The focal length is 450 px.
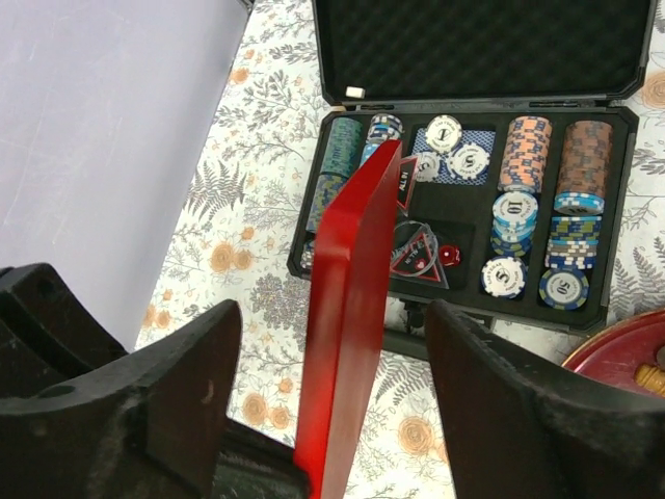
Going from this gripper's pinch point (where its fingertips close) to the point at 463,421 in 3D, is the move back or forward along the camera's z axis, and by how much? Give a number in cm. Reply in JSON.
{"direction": "back", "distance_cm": 4.4}

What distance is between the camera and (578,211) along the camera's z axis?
1.317ft

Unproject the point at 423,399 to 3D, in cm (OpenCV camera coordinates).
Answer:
(9.8, 16.1, 47.9)

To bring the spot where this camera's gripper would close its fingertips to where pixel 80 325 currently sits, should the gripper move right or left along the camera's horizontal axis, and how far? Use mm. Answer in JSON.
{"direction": "left", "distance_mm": 87}

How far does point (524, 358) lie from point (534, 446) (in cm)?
2.8

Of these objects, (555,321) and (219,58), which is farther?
(219,58)

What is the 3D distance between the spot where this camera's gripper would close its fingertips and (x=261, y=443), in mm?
56

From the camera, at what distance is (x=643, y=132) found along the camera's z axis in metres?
0.436

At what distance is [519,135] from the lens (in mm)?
424

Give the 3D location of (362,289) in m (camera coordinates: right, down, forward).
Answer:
(0.010, 0.014, 0.159)

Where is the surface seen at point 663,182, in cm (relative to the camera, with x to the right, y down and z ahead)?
(31.2, -6.3, 41.8)

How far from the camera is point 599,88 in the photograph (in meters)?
0.416

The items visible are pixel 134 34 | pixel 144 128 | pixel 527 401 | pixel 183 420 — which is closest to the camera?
pixel 527 401

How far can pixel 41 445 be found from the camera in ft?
0.165

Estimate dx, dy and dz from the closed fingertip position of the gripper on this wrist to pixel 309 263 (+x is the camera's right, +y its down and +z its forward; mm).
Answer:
(-27, -4, 365)

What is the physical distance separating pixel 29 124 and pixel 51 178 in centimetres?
7.2

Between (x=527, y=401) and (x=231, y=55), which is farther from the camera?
(x=231, y=55)

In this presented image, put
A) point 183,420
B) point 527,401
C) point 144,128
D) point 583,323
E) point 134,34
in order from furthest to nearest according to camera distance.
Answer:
1. point 144,128
2. point 134,34
3. point 583,323
4. point 183,420
5. point 527,401

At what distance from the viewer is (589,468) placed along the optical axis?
5.5 cm

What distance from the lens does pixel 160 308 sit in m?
0.702

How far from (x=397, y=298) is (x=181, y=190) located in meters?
0.487

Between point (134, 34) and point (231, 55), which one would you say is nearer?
point (134, 34)

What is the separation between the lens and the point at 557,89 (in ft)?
1.429

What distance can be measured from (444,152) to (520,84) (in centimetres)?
9.8

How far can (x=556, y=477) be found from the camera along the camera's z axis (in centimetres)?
6.2

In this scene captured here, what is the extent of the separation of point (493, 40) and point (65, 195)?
0.578 m

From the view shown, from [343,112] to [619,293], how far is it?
355mm
